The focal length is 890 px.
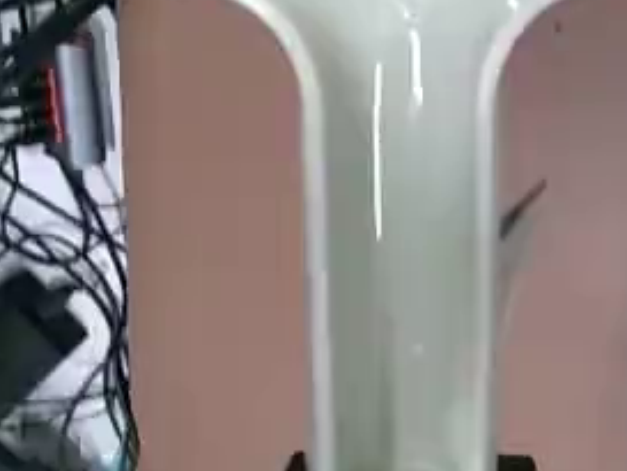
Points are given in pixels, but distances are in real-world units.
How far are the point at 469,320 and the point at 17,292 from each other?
27.61 inches

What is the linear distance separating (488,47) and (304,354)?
561 mm

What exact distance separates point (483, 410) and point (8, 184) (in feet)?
2.194

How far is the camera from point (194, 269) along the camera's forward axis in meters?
0.698

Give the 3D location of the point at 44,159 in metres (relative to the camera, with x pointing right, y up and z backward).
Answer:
(-0.201, 0.058, -0.719)

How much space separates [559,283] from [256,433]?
0.310m

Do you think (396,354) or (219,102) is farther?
(219,102)

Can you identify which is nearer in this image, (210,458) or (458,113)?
(458,113)

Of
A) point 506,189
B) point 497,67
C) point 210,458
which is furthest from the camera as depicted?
point 210,458

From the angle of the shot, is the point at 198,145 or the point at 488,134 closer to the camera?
the point at 488,134

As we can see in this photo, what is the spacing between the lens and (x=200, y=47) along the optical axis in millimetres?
601

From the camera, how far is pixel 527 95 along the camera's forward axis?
1.662 ft

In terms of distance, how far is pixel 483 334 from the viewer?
0.464ft

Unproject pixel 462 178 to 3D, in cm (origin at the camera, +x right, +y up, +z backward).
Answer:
(2.4, 0.9, -14.2)

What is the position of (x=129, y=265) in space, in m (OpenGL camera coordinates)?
(-0.140, -0.023, -0.728)

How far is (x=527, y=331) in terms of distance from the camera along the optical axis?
58.0 cm

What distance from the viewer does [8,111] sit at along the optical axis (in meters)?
0.695

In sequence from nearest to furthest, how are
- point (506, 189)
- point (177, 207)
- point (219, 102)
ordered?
point (506, 189) < point (219, 102) < point (177, 207)

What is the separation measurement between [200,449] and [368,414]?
674mm

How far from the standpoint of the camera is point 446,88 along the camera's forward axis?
143mm

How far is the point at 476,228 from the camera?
0.141m

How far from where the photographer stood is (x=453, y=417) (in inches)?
5.68

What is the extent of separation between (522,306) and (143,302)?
1.036 ft
